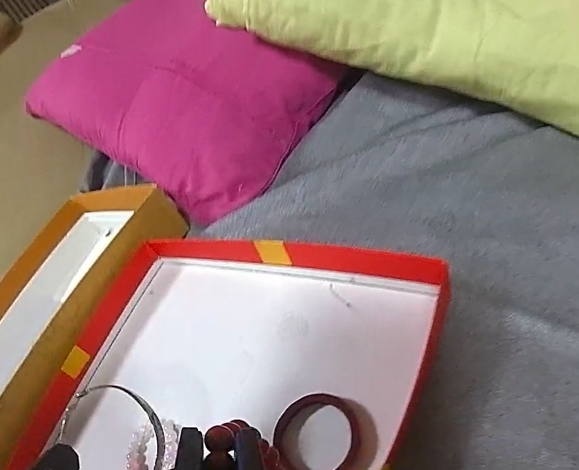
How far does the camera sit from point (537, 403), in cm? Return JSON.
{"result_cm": 17.3}

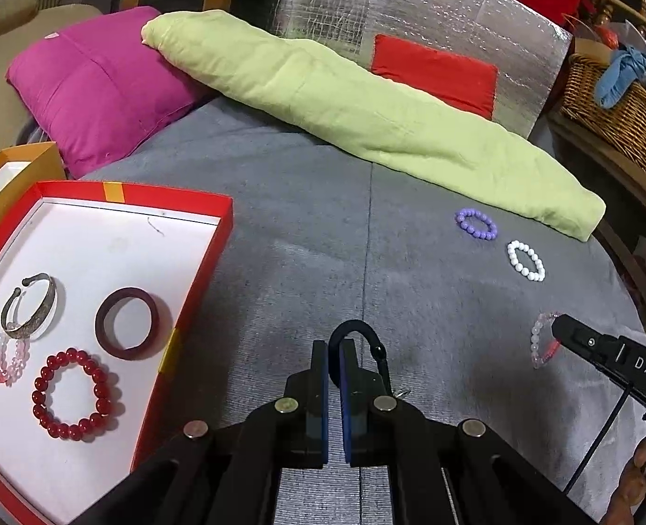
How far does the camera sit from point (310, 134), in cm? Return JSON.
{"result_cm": 40.2}

